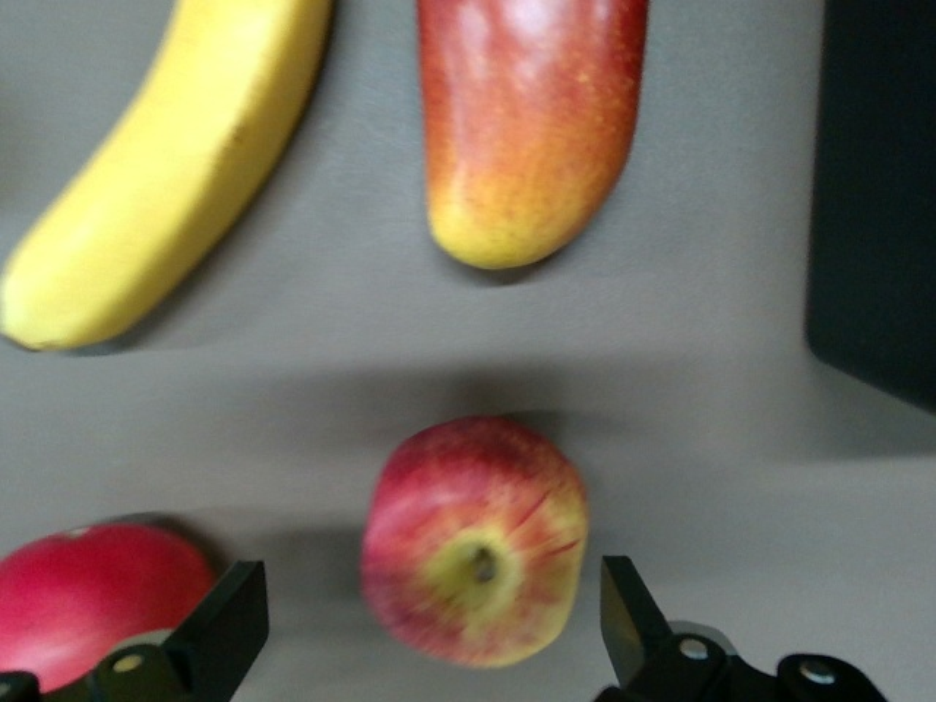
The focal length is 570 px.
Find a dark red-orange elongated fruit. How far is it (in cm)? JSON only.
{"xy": [531, 125], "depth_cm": 14.1}
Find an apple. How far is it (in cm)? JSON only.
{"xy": [476, 541], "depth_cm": 15.3}
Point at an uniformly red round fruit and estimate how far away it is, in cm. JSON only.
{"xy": [89, 600], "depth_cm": 16.5}
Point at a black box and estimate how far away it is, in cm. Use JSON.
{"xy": [878, 190], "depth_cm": 16.3}
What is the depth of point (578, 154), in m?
0.145
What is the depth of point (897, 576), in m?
0.219
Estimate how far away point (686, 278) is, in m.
0.199
